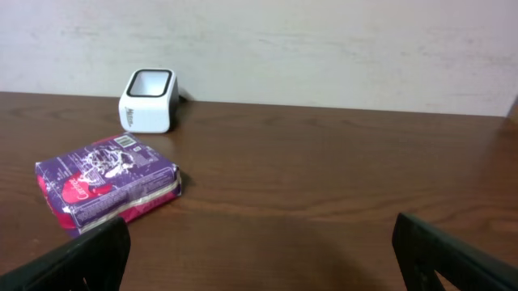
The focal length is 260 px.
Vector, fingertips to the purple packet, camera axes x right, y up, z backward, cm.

(-15.5, -0.3, -18.6)

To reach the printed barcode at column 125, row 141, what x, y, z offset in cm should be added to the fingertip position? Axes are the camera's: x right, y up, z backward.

(-17.7, 3.9, -25.8)

